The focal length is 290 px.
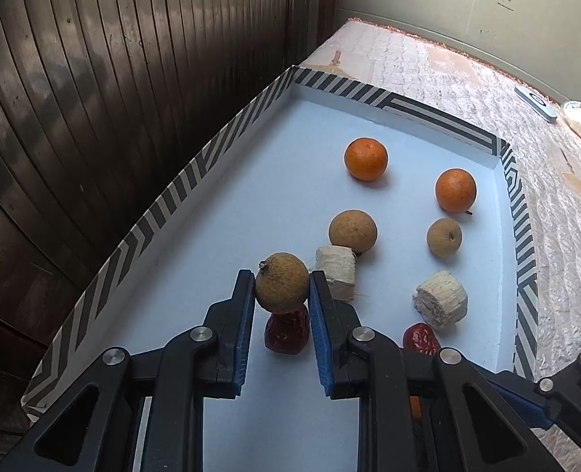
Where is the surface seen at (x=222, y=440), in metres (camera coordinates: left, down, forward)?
(0.032, 0.100, 0.113)

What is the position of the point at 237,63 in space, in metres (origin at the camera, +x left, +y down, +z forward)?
(0.082, -0.272, 0.395)

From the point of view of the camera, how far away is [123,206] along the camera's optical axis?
27.8cm

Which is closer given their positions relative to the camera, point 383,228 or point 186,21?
point 383,228

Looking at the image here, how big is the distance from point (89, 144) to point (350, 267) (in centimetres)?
23.6

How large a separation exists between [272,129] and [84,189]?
181 mm

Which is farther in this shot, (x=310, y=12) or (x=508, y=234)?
(x=310, y=12)

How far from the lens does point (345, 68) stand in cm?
32.6

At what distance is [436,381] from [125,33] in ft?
1.026

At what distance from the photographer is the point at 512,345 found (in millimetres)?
126

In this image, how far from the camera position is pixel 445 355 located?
0.071m

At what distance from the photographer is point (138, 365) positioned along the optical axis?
7.0 centimetres

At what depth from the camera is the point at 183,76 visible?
0.292 meters

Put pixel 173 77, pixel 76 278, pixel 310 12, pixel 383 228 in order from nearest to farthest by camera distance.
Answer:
pixel 383 228, pixel 76 278, pixel 173 77, pixel 310 12

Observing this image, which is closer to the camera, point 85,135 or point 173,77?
point 85,135

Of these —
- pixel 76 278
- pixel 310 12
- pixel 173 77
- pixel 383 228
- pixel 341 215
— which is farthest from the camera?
pixel 310 12

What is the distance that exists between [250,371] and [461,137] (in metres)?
0.253

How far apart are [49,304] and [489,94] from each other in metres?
0.631

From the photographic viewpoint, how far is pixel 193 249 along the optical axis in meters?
0.169

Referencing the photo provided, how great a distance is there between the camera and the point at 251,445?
0.113 m

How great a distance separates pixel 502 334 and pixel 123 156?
35.4cm

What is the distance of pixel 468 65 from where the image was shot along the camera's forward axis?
1.341ft

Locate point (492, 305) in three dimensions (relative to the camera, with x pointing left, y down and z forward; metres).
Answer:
(-0.135, 0.049, 0.156)
